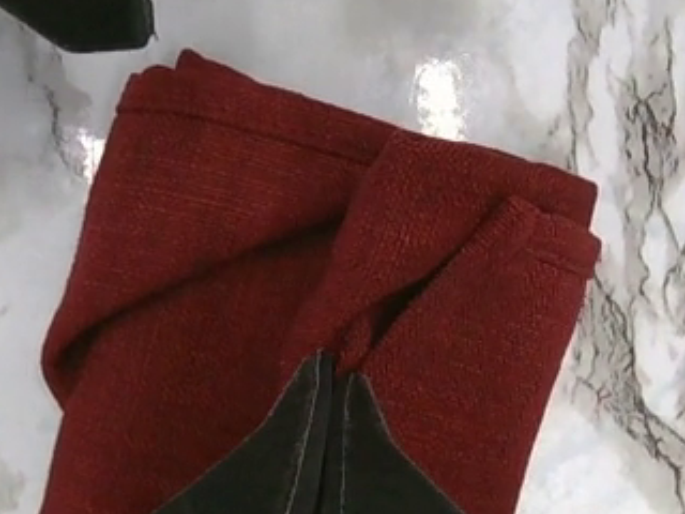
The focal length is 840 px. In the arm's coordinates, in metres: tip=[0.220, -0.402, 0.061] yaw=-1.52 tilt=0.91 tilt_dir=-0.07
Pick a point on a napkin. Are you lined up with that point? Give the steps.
Napkin: pixel (328, 247)
Going straight down, the gripper lands at: (321, 377)
Gap right in the image: about 0.000 m
Gap up in the image: about 0.029 m
Image right, in the arm's axes = (cos(yaw), sin(yaw)) = (cos(-1.52), sin(-1.52)) = (0.051, -0.999)
Image up, in the arm's axes = (-sin(yaw), cos(yaw)) = (0.999, 0.051)
Move = gap right * image right + gap up * image up = 0.000 * (0.051, -0.999) + 0.029 * (0.999, 0.051) = (0.029, 0.001) m
New position = tip + move = (0.220, -0.402) + (0.029, 0.001) = (0.249, -0.401) m
Length of the move = sqrt(0.029^2 + 0.001^2) = 0.029 m
Lined up (within 0.02 m)? 0.029 >= 0.02, so no
